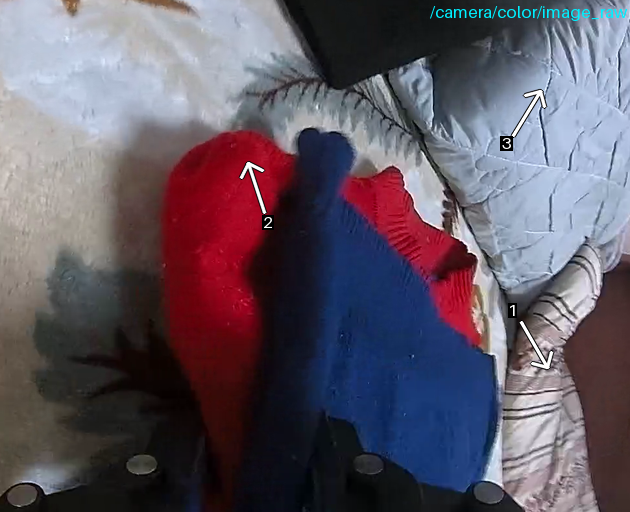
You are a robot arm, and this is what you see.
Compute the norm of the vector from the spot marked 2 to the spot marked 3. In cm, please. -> 28.3 centimetres
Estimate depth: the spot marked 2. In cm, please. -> 10.9 centimetres
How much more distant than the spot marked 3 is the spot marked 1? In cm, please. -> 29.2 centimetres
